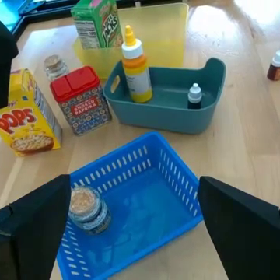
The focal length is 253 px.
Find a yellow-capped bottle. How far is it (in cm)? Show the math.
Position in the image: (136, 66)
Endpoints: (122, 66), (147, 61)
Apparent size = √((147 − 122)² + (66 − 61)²) = 25 px
True size ≈ 3.4 cm
Depth = focal length × true size / apparent size = 253 × 3.4 / 25 = 34.4 cm
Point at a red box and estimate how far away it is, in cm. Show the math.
Position in the image: (81, 98)
Endpoints: (69, 71), (94, 128)
Apparent size = √((94 − 69)² + (128 − 71)²) = 62 px
True size ≈ 9.1 cm
Depth = focal length × true size / apparent size = 253 × 9.1 / 62 = 37.1 cm
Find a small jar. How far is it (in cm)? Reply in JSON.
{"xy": [52, 65], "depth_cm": 42.6}
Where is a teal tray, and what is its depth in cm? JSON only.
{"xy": [171, 101], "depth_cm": 38.7}
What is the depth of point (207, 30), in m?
0.479
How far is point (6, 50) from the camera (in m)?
0.198
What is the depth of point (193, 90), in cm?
33.5
